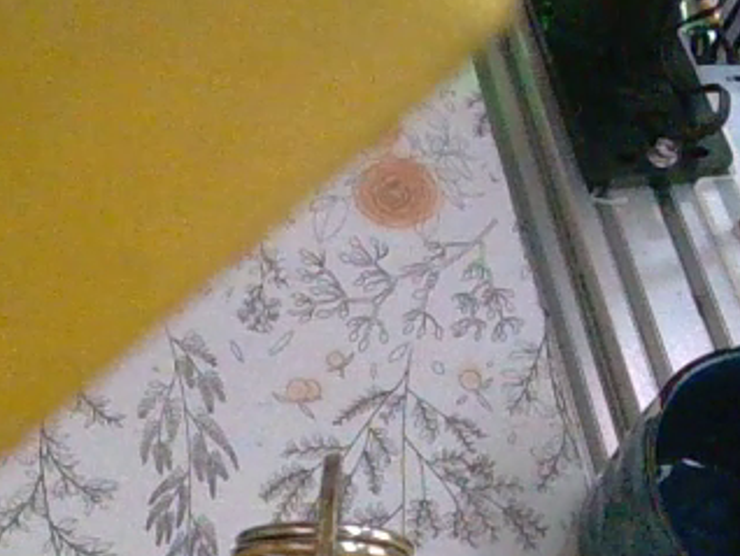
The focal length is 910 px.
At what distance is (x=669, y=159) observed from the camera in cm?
42.0

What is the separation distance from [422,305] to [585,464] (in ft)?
0.297

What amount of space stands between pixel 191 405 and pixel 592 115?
0.231 meters

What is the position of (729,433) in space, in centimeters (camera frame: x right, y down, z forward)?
(12.6, 5.5, 32.6)

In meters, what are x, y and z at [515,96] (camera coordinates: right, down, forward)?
(0.071, -0.089, 0.452)

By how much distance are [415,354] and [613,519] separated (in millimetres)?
112

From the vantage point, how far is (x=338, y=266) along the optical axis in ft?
1.282

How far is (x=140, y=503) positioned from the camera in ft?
1.087

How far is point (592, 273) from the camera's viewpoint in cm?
39.8

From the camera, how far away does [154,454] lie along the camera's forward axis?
0.341 metres

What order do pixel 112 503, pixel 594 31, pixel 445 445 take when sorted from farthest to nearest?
pixel 594 31, pixel 445 445, pixel 112 503

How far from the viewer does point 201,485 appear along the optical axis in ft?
1.105

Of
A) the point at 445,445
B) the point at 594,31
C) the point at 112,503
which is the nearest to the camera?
the point at 112,503

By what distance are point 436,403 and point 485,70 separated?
7.23 inches

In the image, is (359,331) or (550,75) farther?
(550,75)

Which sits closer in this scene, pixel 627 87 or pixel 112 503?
pixel 112 503

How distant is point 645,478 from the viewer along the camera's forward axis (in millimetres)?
264

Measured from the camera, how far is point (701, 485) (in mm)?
342

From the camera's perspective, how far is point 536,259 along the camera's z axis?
401mm

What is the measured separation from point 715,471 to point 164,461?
8.12 inches

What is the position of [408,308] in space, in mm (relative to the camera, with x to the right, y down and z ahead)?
(15, 13, 383)

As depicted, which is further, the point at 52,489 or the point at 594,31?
the point at 594,31

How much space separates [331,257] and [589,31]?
0.169m
